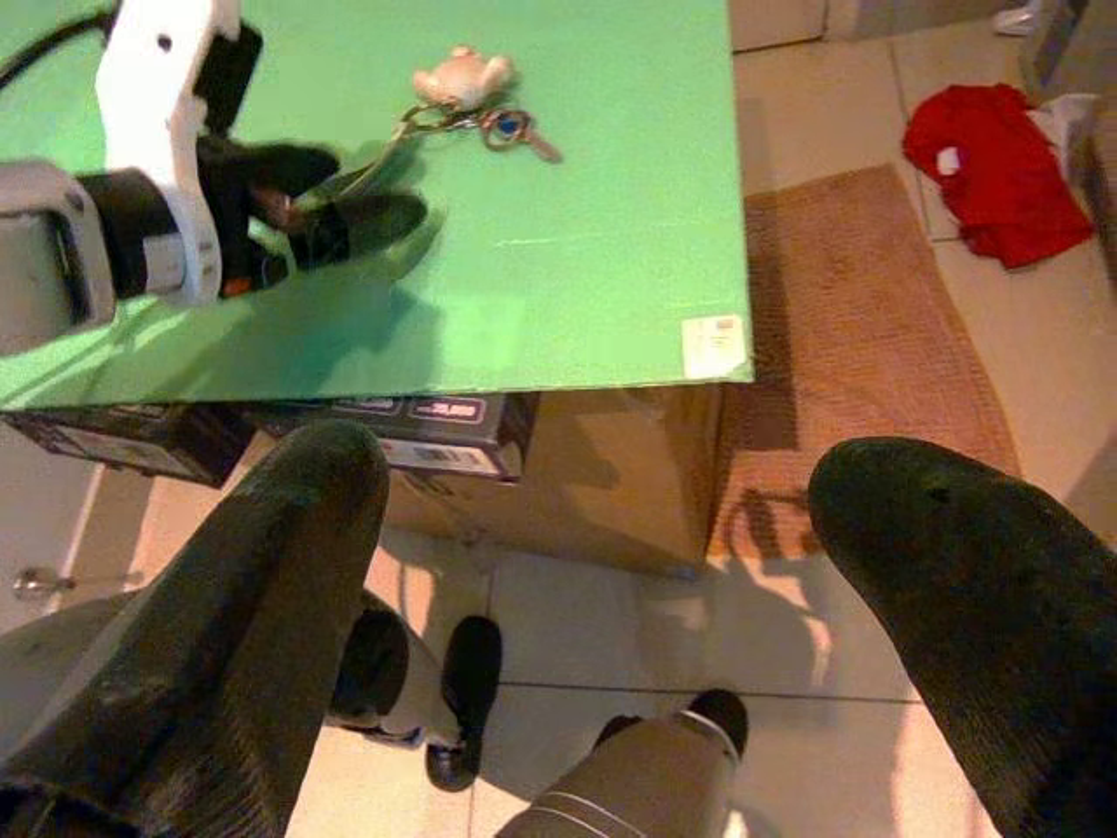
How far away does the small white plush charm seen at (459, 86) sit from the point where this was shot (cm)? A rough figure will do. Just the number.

36

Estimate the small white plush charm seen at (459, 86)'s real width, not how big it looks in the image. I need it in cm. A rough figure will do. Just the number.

3

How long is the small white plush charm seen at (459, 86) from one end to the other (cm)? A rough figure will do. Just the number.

4

